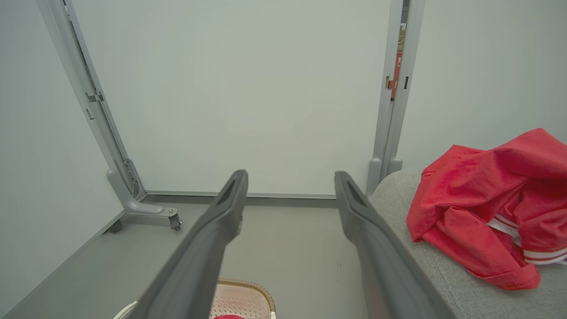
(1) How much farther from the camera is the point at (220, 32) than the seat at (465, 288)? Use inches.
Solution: Estimated 15.6 in.
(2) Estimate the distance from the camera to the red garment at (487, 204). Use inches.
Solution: Estimated at 10.1 in.
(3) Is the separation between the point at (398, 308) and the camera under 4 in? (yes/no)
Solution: Yes.
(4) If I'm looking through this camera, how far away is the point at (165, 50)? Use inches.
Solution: 26.6 in from the camera.
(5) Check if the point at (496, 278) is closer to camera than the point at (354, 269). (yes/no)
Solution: Yes.
